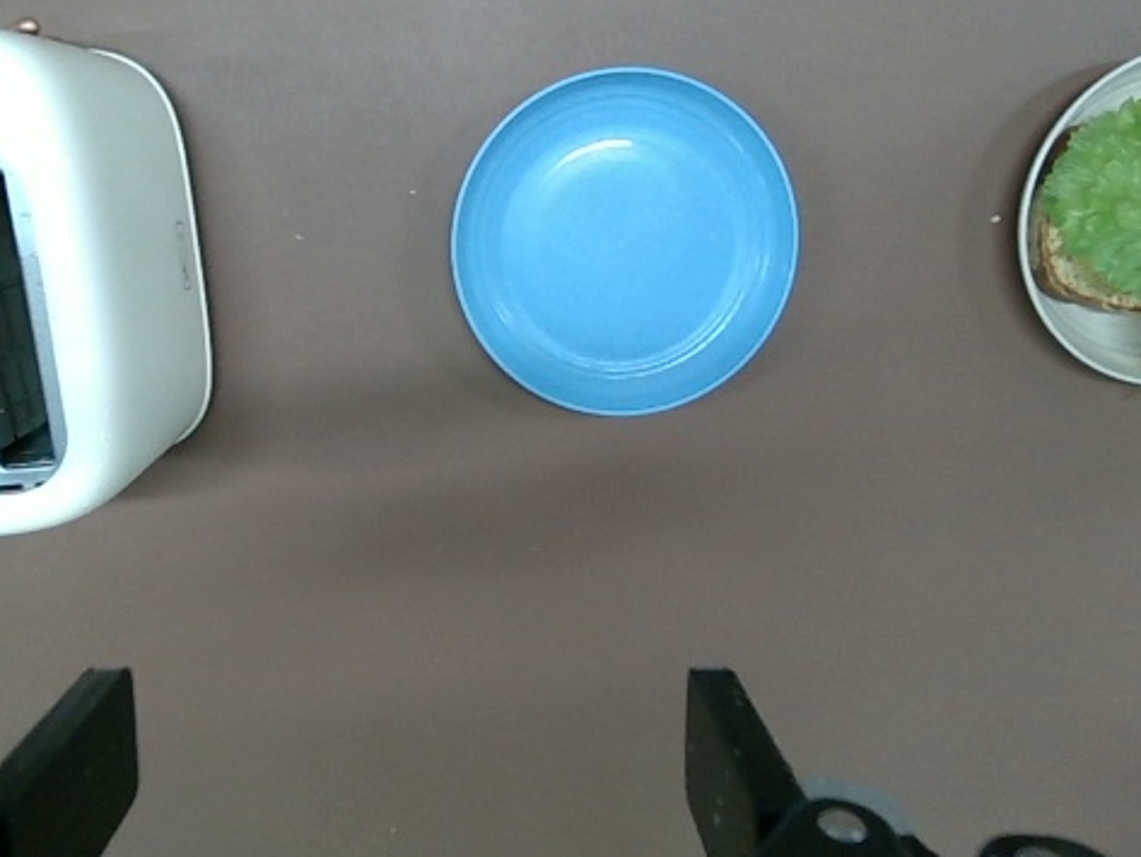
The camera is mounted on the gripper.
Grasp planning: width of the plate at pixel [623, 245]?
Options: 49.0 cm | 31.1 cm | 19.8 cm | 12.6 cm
19.8 cm
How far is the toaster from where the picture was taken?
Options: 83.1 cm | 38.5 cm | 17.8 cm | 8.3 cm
38.5 cm
